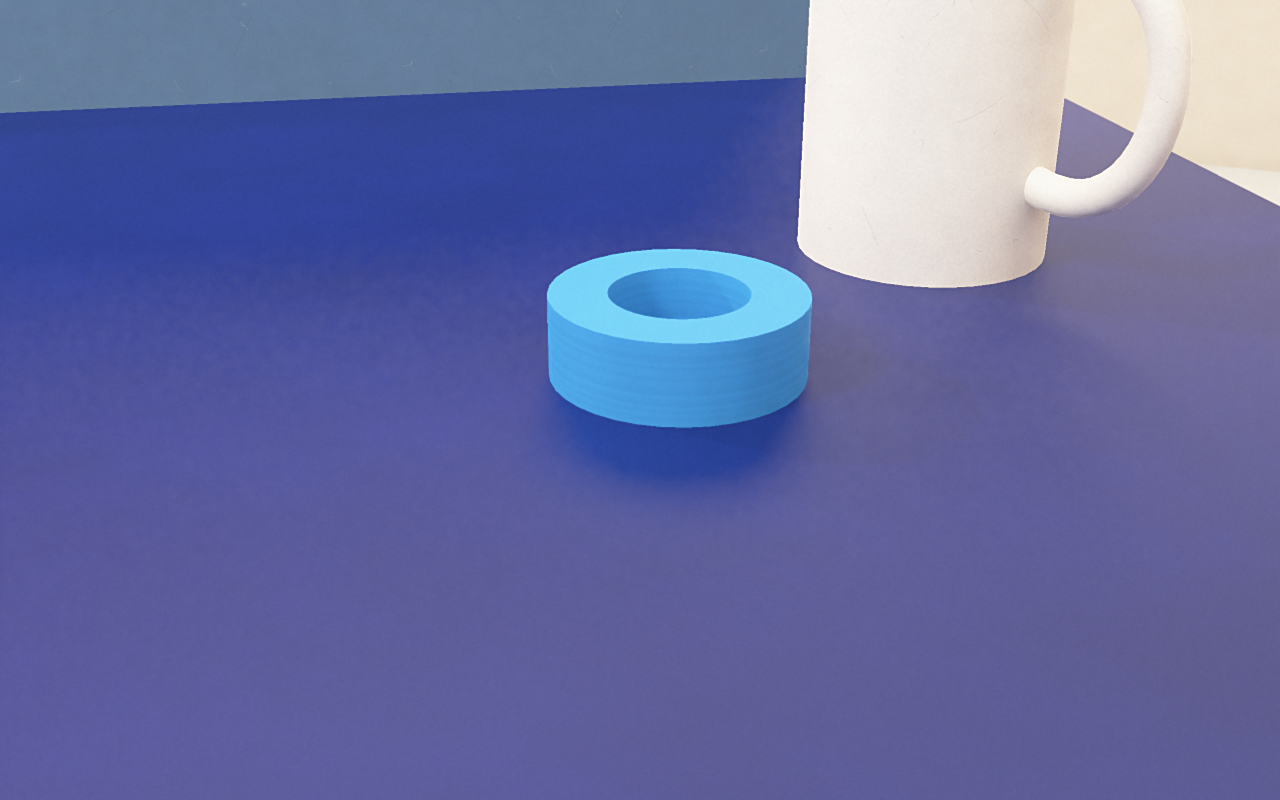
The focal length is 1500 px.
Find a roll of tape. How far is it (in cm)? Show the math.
Location: (679, 354)
Endpoints: (548, 338), (809, 338)
Apparent span = 809 - 548 = 261 px
True span ≈ 5.6 cm
Distance = focal length · true span / apparent span = 1500 · 5.6 / 261 = 32.2 cm
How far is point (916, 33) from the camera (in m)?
0.364
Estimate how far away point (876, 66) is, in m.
0.371
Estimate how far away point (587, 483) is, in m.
0.290
